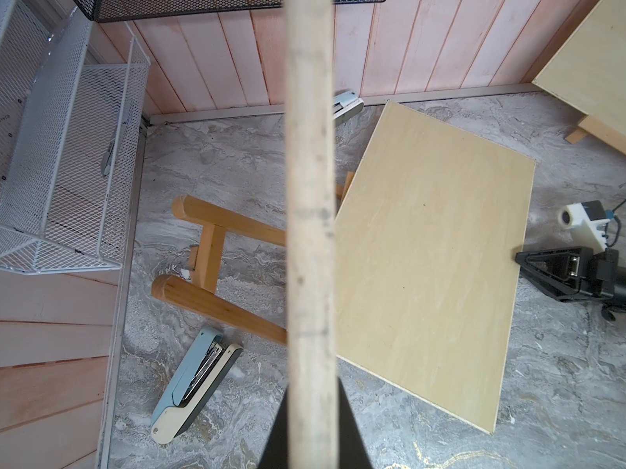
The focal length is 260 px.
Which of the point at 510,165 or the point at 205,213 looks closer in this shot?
the point at 205,213

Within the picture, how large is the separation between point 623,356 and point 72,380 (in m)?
0.840

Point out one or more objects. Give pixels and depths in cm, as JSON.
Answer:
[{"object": "blue stapler", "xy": [195, 386], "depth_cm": 38.0}]

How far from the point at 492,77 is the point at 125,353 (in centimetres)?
85.6

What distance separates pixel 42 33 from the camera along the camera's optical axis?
361mm

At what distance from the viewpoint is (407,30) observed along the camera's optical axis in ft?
1.527

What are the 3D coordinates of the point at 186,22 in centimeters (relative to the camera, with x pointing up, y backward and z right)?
(30.0, -40.7, -19.1)

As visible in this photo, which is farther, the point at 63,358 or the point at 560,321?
the point at 560,321

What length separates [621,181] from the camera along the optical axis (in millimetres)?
483

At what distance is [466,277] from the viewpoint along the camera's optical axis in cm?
38.5

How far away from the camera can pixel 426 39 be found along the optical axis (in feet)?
1.575

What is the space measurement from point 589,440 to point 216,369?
1.810 ft

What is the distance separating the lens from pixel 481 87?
1.831 ft

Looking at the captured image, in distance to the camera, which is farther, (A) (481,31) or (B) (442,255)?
(A) (481,31)

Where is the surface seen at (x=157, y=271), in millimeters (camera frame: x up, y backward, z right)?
(-63, -471, -275)

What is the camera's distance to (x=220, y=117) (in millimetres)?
562

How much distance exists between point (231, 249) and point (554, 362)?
21.89 inches

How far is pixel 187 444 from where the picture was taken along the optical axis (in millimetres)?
391
